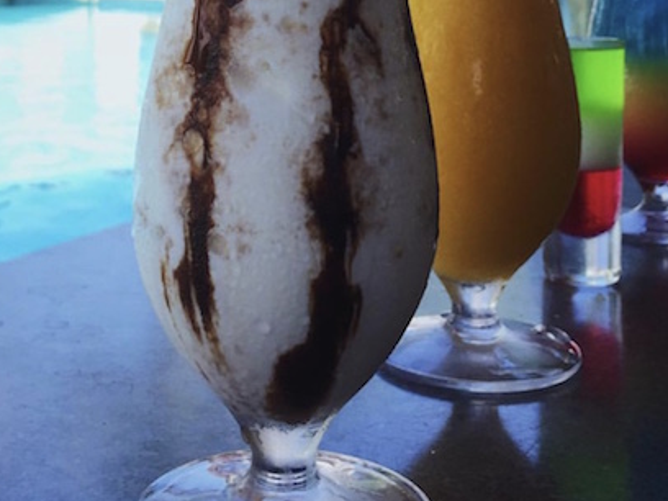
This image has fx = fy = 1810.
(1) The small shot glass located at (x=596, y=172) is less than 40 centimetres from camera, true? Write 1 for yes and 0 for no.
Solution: 0
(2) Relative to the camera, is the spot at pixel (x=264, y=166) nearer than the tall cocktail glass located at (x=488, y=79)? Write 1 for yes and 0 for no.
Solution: 1
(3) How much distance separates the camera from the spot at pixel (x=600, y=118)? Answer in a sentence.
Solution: Relative to the camera, the spot at pixel (x=600, y=118) sits at a depth of 67.7 centimetres.
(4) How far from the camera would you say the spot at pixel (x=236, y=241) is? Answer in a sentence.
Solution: The camera is separated from the spot at pixel (x=236, y=241) by 46.7 centimetres.
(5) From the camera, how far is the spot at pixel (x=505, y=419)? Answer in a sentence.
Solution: In camera coordinates, the spot at pixel (x=505, y=419) has a depth of 53.3 centimetres.
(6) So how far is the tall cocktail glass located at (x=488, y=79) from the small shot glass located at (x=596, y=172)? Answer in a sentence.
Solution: The direct distance between the tall cocktail glass located at (x=488, y=79) and the small shot glass located at (x=596, y=172) works out to 10.8 centimetres.
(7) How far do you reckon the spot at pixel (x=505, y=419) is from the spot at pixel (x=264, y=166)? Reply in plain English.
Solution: Straight-line distance, the spot at pixel (x=505, y=419) to the spot at pixel (x=264, y=166): 12.5 centimetres.
